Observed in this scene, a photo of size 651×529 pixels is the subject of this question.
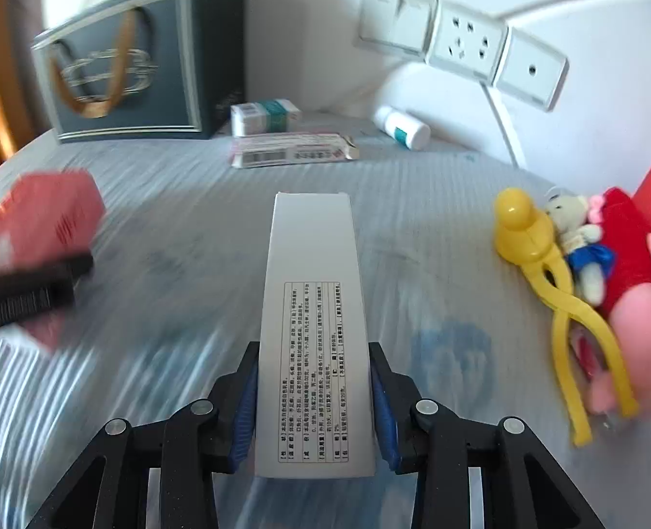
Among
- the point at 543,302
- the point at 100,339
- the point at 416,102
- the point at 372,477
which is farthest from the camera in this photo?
the point at 416,102

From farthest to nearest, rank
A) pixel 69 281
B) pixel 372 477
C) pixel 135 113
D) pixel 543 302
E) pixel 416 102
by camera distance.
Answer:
pixel 416 102 > pixel 135 113 > pixel 543 302 > pixel 372 477 > pixel 69 281

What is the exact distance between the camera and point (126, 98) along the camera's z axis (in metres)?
0.236

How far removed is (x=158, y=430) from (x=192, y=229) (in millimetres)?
141

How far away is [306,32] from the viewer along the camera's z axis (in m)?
0.266

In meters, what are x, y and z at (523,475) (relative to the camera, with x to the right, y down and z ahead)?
(0.048, 0.050, 0.046)

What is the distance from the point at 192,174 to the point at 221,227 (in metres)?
0.073

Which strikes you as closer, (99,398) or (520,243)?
(99,398)

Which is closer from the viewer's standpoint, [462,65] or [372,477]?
[372,477]

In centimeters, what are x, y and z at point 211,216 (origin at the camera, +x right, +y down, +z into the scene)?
(-7.7, -3.3, 19.0)

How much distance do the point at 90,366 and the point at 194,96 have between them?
0.250 metres

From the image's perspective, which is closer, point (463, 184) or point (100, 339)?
point (100, 339)

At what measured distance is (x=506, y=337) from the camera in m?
0.154

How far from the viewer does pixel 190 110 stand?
0.248m

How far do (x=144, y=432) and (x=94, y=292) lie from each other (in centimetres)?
12.5

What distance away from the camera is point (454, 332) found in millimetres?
154

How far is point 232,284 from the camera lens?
0.520 feet

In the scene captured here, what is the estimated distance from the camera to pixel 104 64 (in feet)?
0.659

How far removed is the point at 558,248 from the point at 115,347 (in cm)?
30.0

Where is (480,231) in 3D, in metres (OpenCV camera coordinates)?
(0.122, -0.026, 0.212)

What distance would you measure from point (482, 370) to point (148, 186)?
0.269 m

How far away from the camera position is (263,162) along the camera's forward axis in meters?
0.237

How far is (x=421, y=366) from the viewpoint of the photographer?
140 mm
